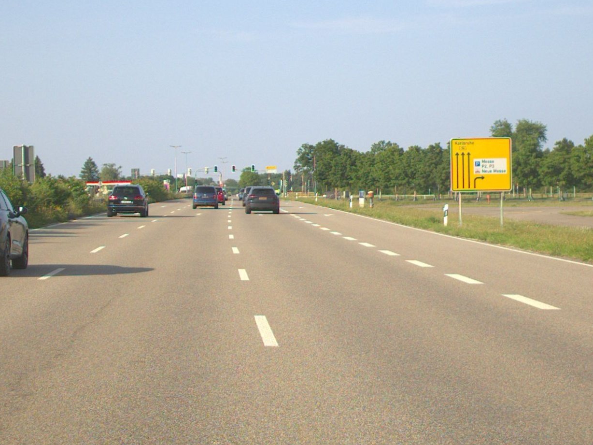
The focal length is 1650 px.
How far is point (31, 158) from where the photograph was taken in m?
73.3

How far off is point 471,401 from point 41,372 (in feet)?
12.3

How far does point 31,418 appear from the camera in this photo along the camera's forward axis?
36.7ft

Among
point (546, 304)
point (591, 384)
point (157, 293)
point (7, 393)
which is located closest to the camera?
point (7, 393)

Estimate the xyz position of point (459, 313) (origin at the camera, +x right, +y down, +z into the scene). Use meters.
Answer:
(2.05, 1.13, 20.71)

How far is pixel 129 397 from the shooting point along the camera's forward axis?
40.1 feet

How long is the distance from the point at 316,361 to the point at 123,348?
85.8 inches

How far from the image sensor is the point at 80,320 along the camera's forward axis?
1918 cm

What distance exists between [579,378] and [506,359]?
1575 millimetres

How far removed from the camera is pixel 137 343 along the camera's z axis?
16.6m

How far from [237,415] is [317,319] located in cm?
850

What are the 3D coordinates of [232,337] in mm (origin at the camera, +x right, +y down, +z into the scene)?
(-669, 1192, 17195)

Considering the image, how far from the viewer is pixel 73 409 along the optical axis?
11.4 metres

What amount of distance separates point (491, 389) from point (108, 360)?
375cm

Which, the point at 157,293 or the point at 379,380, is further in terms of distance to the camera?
the point at 157,293

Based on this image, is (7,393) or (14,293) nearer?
(7,393)

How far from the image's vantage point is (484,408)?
468 inches

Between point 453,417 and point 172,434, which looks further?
point 453,417

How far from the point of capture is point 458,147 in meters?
68.5

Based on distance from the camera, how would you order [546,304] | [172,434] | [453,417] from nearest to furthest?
[172,434]
[453,417]
[546,304]

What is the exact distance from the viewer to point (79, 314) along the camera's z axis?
65.6ft

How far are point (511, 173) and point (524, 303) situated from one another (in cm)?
4612

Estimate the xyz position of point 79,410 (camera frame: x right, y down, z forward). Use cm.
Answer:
(-151, 130, 1155)
